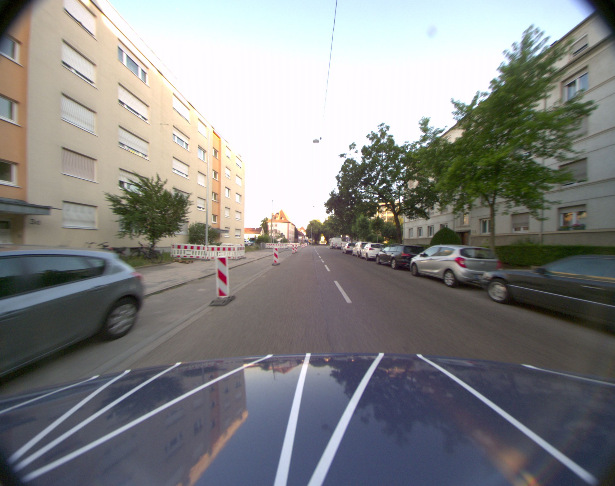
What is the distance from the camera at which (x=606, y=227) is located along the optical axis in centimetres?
1304

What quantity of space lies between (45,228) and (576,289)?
1884 centimetres

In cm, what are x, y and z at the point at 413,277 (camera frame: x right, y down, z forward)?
(472, 145, 973)

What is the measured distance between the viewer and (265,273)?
11.6m

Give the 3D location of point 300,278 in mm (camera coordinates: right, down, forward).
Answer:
(-384, 1518, 9870)

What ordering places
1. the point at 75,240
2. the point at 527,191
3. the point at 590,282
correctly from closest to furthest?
the point at 590,282 → the point at 527,191 → the point at 75,240

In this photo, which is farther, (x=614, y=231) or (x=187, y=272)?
(x=614, y=231)

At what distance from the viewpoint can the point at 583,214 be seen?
1468 centimetres

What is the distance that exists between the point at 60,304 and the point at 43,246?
40.6 feet

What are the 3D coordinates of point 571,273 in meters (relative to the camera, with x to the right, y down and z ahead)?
(5.03, 0.54, 4.12)

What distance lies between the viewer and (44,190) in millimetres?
10375

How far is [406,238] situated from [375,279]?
3443 centimetres

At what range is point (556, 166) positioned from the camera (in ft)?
51.6

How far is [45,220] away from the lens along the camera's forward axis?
10424 millimetres

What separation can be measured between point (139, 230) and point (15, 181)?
192 inches

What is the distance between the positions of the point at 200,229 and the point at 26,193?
1092 centimetres

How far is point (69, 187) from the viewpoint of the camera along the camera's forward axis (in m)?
11.4

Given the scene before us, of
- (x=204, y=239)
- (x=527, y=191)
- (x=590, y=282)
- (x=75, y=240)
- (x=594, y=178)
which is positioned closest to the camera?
(x=590, y=282)

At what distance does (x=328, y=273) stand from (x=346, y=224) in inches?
1594

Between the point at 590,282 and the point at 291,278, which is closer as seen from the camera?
the point at 590,282

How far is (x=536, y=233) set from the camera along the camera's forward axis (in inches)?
669

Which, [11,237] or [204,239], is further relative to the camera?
[204,239]

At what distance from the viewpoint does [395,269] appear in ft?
39.1
